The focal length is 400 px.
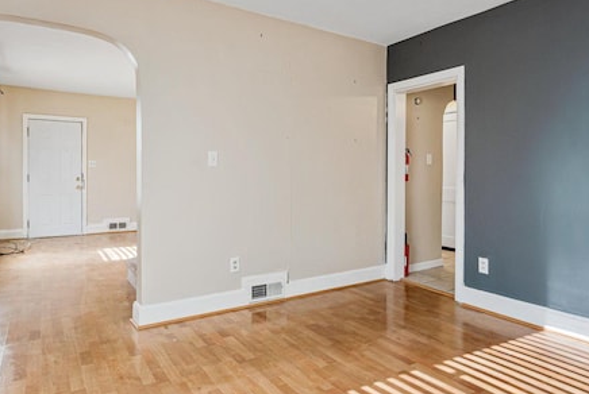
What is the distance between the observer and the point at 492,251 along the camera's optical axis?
333cm

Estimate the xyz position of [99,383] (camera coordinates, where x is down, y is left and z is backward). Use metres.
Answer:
(1.01, 1.06, -2.33)

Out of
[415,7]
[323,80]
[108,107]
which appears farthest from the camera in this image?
[108,107]

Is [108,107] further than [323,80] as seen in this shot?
Yes

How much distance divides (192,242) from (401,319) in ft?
5.84

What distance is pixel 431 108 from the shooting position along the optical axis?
4643mm

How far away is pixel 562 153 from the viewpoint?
9.29 ft

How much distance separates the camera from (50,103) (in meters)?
7.10

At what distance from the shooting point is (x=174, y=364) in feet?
8.35

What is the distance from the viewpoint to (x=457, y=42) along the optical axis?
3509 mm

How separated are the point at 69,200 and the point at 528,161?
724 cm

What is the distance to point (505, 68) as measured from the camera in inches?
124

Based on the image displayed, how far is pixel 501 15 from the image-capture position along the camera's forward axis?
3141 mm

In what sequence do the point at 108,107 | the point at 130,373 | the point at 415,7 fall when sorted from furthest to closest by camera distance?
the point at 108,107, the point at 415,7, the point at 130,373

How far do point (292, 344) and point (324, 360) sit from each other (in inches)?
12.6

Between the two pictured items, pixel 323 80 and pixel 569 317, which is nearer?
pixel 569 317

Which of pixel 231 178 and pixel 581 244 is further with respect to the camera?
pixel 231 178

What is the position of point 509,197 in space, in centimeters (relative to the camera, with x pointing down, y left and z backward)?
(0, -175, -319)

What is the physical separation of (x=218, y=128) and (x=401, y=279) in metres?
2.52

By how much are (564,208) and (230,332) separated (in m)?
2.58

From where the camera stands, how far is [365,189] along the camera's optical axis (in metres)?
4.26

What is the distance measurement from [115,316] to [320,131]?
240 centimetres

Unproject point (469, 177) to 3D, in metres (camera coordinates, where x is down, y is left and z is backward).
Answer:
(-0.18, -1.55, -3.50)
